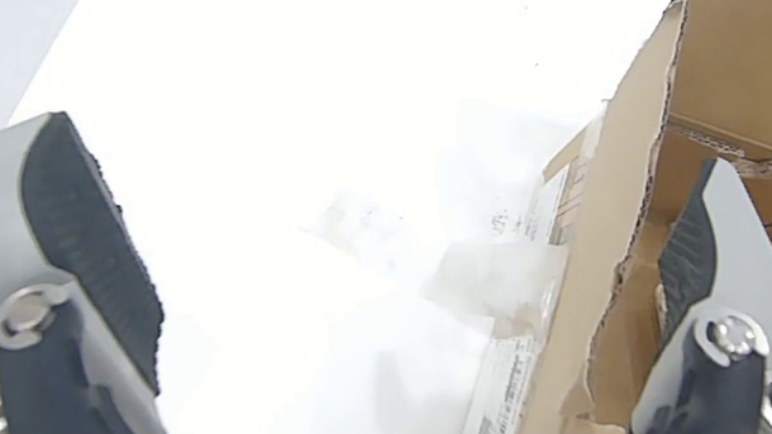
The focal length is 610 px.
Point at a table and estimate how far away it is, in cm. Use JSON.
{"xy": [267, 95], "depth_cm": 50.4}
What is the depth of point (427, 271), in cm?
46.7
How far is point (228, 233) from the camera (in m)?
0.47
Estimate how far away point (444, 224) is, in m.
0.48
